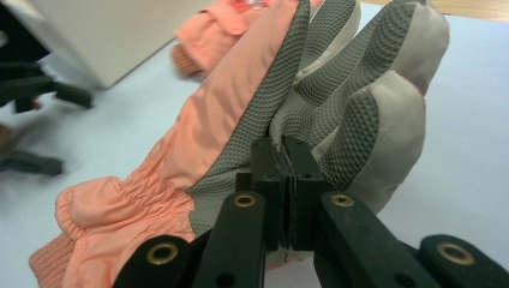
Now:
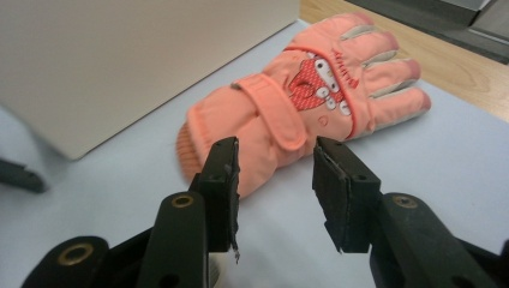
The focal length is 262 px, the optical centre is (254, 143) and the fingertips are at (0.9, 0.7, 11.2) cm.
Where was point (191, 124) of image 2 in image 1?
[177, 34]
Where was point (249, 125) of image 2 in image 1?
[210, 28]
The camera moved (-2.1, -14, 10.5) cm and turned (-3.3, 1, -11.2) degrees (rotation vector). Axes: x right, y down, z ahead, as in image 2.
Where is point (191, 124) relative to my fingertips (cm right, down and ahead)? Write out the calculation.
Same point in image 1: (177, 34)
Lens distortion: small
Corrected for the turn = (177, 34) rotated by (3.3, -1, 11.2) degrees = (195, 1)
Disparity in y = 1 − 124 = -123 px
Pixels from centre = 1 − 143 = -142 px
Depth = (focal length × move down − pixels from centre × move ahead) ÷ disparity = (262 × (-14) − (-142) × 10.5) ÷ (-123) = (-3668 − (-1491)) ÷ (-123) = -2177 ÷ (-123) = 17.7 cm
Right of the camera = (x − centre x) × depth ÷ focal length = (191 − 254) × 17.7 ÷ 262 = -4.3 cm
Down from the camera = (y − centre y) × depth ÷ focal length = (124 − 143) × 17.7 ÷ 262 = -1.3 cm
Offset = (right, down, depth) − fingertips = (-4.3, -1.3, 17.7) − (0.9, 0.7, 11.2) = (-5.2, -2.0, 6.5) cm
Would closing now pinch that exact spot? no
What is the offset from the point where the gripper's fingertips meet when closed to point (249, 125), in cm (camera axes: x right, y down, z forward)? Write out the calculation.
Same point in image 1: (210, 28)
Lens distortion: small
Corrected for the turn = (210, 28) rotated by (3.3, -1, 11.2) degrees = (229, 2)
Disparity in y = 2 − 125 = -123 px
Pixels from centre = 2 − 143 = -141 px
Depth = (focal length × move down − pixels from centre × move ahead) ÷ disparity = (262 × (-14) − (-141) × 10.5) ÷ (-123) = (-3668 − (-1480.5)) ÷ (-123) = -2187.5 ÷ (-123) = 17.8 cm
Right of the camera = (x − centre x) × depth ÷ focal length = (249 − 254) × 17.8 ÷ 262 = -0.3 cm
Down from the camera = (y − centre y) × depth ÷ focal length = (125 − 143) × 17.8 ÷ 262 = -1.2 cm
Offset = (right, down, depth) − fingertips = (-0.3, -1.2, 17.8) − (0.9, 0.7, 11.2) = (-1.2, -1.9, 6.6) cm
Would closing now pinch that exact spot? no
